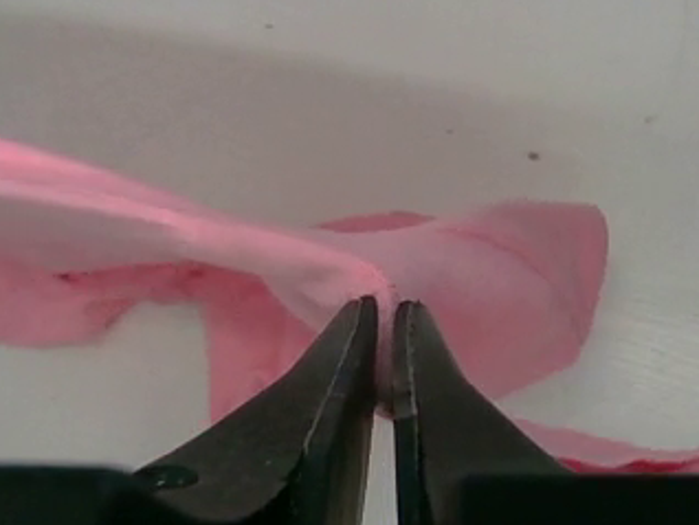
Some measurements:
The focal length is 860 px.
* **farthest of pixel (634, 460) and pixel (269, 308):** Pixel (269, 308).
* **shallower of pixel (27, 392) and pixel (300, 400):** Pixel (300, 400).
* **pixel (269, 308) to pixel (300, 400) dist:** 0.470 m.
* **pixel (592, 431) depth from viewpoint:** 0.496 m.
* **camera depth of pixel (354, 168):** 0.565 m.
* **pixel (273, 124) depth estimate:** 0.587 m.
